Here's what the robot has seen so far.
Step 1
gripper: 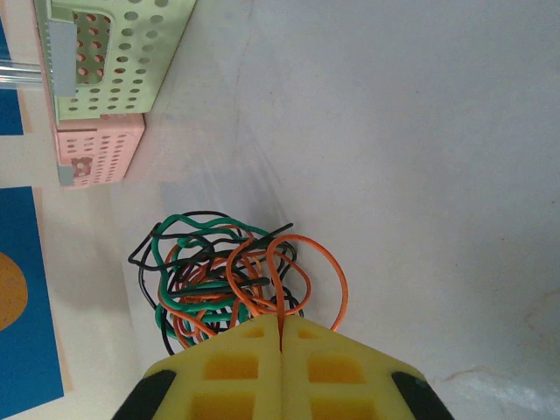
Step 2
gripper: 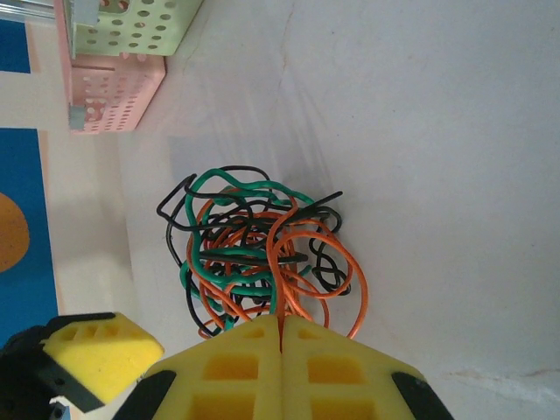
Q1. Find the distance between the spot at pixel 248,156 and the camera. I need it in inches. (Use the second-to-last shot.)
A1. 7.4

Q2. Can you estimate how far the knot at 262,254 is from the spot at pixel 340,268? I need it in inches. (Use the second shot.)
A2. 1.4

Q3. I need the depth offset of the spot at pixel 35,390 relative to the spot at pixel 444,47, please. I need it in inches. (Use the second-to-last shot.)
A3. 21.2

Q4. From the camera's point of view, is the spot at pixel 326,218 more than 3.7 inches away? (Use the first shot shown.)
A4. Yes

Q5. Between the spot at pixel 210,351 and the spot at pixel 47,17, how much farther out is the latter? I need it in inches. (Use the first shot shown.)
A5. 4.3

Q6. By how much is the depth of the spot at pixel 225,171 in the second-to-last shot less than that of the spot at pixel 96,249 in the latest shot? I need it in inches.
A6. 19.0

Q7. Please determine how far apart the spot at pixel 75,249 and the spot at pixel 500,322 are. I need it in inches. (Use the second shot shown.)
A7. 29.5

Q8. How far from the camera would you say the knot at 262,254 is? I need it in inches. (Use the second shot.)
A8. 5.3

